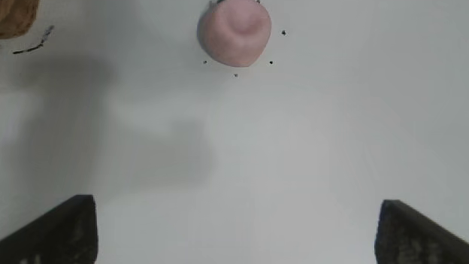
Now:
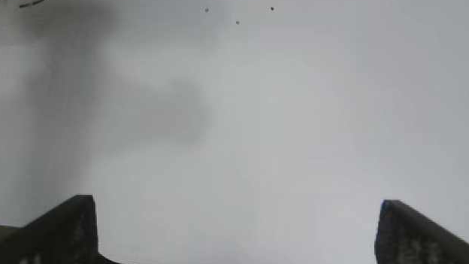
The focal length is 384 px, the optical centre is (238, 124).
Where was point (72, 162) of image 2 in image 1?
hidden
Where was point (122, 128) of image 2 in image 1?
[117, 213]
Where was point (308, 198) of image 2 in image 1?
out of view
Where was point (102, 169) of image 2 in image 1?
out of view
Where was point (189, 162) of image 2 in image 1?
[197, 257]
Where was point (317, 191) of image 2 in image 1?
out of view
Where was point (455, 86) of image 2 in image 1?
out of view
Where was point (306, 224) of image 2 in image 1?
out of view
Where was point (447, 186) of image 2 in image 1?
out of view
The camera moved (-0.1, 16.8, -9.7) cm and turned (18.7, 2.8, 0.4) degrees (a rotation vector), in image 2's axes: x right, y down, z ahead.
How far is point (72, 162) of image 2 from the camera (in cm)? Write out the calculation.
Same point in image 1: hidden, so can't triangulate
Estimated depth ~ 35.9 cm
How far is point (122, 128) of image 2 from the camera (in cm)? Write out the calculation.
Same point in image 1: (117, 213)
Lens distortion: small
Corrected for the turn = (117, 213) rotated by (-18.7, -2.8, -0.4) degrees = (77, 366)
Shift in y = 366 - 128 = 238 px
Pixels from centre = 366 - 124 = 242 px
Depth = (focal length * move down - pixels from centre * move ahead) / shift = (384 * 16.8 - 242 * (-9.7)) / 238 = (6451.2 - (-2347.4)) / 238 = 8798.6 / 238 = 37.0 cm
